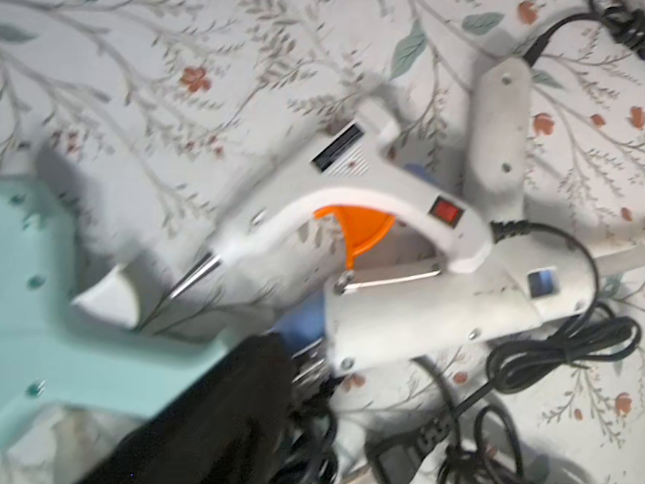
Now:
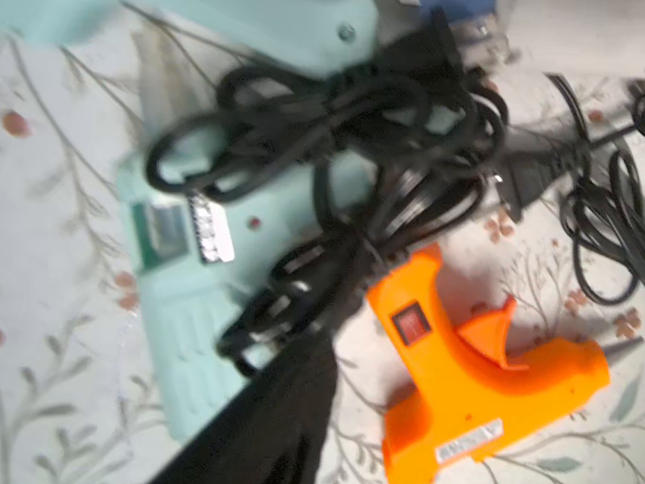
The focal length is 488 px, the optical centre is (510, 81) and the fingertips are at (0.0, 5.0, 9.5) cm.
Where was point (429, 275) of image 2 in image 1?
out of view
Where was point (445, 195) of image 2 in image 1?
out of view
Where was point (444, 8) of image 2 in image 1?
[288, 342]
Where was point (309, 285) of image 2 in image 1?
out of view
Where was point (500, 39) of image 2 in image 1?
[331, 356]
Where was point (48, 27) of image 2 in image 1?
out of view
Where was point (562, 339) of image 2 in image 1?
out of view
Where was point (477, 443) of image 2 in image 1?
out of view
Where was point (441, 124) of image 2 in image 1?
[283, 451]
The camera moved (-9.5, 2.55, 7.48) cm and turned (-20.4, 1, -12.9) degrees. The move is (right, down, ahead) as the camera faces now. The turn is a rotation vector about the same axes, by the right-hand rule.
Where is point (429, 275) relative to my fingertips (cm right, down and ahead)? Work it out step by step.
Match in image 1: out of view, so can't triangulate
Depth ≈ 17.2 cm
Right of the camera ≈ -2.9 cm
Down from the camera ≈ 6.4 cm
From the fingertips = (right, down, depth) - fingertips = (-2.9, 6.4, 17.2) - (0.0, 5.0, 9.5) = (-2.9, 1.4, 7.7) cm
If I closed now, would that point be between the fingertips? no
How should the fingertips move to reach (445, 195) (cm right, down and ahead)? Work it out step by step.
Match in image 1: out of view, so can't triangulate
Depth ≈ 15.9 cm
Right of the camera ≈ -2.1 cm
Down from the camera ≈ 3.5 cm
From the fingertips = (right, down, depth) - fingertips = (-2.1, 3.5, 15.9) - (0.0, 5.0, 9.5) = (-2.1, -1.5, 6.4) cm
If I closed now, would that point be between the fingertips? no
